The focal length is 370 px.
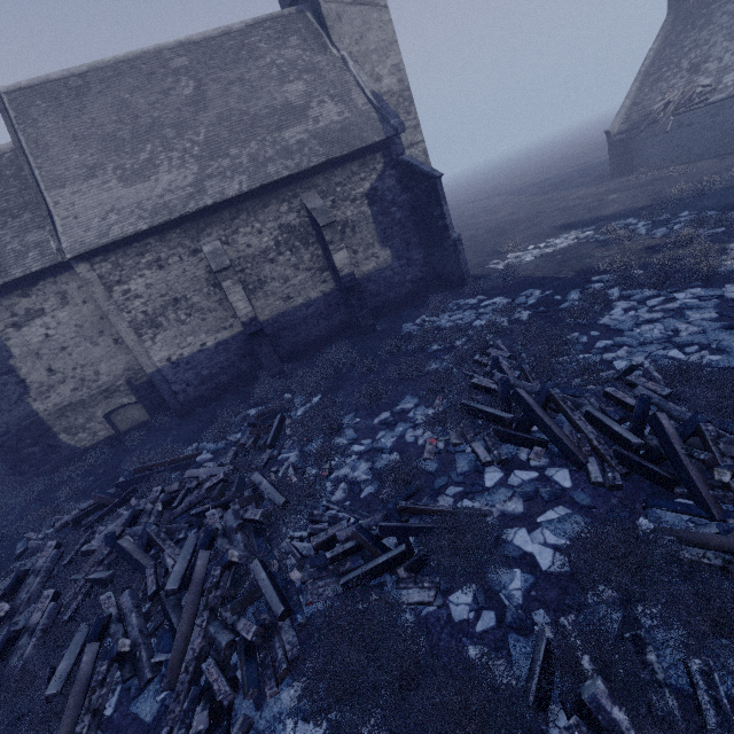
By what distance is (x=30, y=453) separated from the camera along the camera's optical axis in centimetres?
1418

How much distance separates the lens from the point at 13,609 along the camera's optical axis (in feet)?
25.3

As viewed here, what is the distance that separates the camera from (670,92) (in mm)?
22531

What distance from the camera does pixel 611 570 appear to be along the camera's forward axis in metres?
4.21

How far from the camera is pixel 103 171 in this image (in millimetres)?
13352

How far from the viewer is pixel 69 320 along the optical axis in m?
13.6

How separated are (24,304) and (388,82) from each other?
17452 mm

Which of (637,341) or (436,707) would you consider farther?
(637,341)

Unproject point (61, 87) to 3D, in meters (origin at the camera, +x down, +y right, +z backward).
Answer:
(-10.55, -11.55, -13.87)

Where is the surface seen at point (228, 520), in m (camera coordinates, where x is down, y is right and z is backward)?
(3.02, -2.73, -7.24)

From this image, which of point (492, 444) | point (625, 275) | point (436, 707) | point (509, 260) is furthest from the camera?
point (509, 260)

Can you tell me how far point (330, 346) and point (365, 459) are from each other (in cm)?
883

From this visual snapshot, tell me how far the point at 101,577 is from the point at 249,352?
31.6ft

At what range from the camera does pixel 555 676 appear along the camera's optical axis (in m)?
3.62

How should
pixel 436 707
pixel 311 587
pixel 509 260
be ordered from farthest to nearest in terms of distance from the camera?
pixel 509 260
pixel 311 587
pixel 436 707

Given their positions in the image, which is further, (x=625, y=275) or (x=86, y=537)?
(x=625, y=275)

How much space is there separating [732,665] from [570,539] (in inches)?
69.1

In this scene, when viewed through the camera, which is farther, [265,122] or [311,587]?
[265,122]

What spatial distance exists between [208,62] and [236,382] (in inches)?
514

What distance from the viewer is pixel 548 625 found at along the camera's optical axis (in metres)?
3.99

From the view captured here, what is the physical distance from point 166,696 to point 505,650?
4624 mm

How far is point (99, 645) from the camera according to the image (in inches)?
223

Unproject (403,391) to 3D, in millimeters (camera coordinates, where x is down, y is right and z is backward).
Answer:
(695, 1018, -10344)
